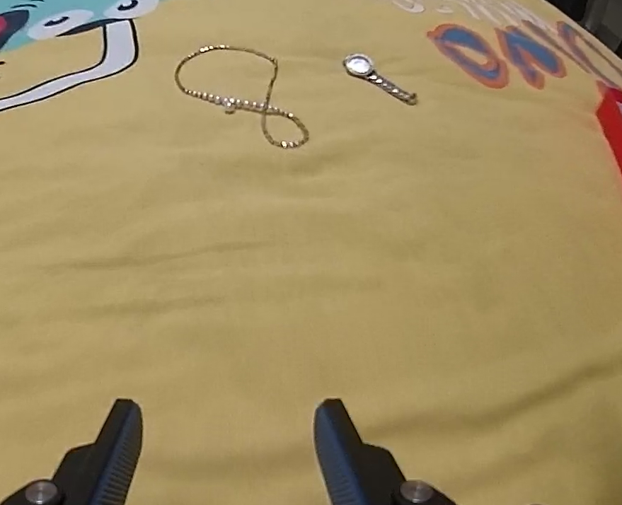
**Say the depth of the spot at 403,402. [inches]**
approx. 8.0 in

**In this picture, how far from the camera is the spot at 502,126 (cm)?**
approx. 33.5 cm

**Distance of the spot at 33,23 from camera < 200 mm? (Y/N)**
N

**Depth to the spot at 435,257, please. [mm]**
approx. 253 mm

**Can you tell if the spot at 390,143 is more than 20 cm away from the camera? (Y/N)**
Y

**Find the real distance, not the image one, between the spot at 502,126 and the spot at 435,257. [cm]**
approx. 16.4 cm

